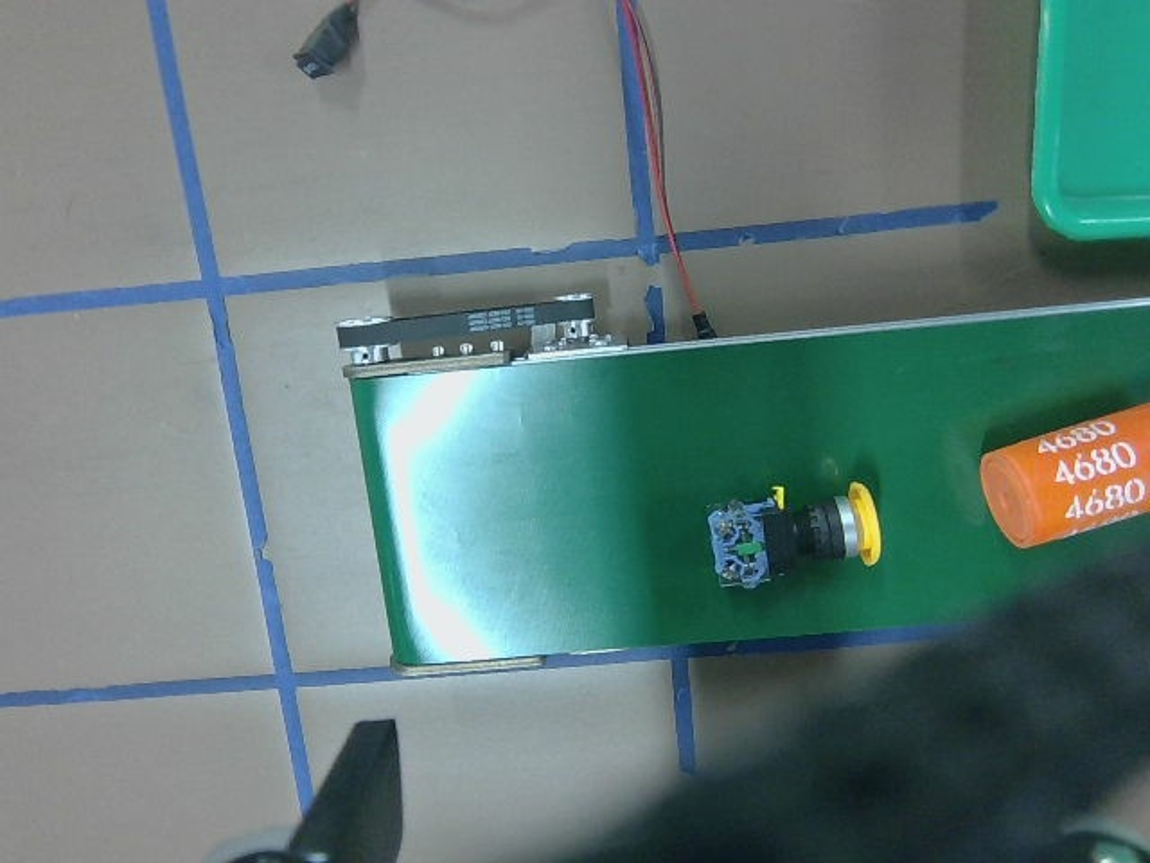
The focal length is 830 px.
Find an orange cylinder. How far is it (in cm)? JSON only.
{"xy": [1071, 480], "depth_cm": 36.4}
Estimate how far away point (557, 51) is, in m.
0.429
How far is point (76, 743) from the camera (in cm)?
52.6
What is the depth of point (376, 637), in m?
0.504
